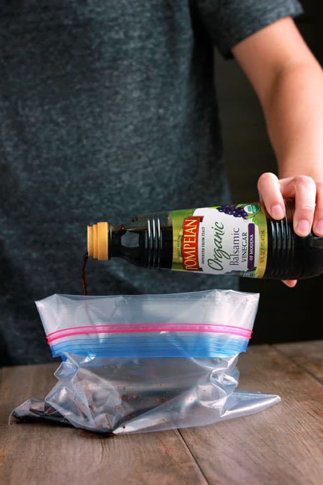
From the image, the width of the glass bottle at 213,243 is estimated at 6 centimeters.
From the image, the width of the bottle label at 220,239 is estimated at 9 centimeters.
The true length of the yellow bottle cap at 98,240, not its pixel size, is 3 centimeters.
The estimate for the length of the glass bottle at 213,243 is 22 centimeters.
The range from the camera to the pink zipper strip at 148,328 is 82 centimeters.
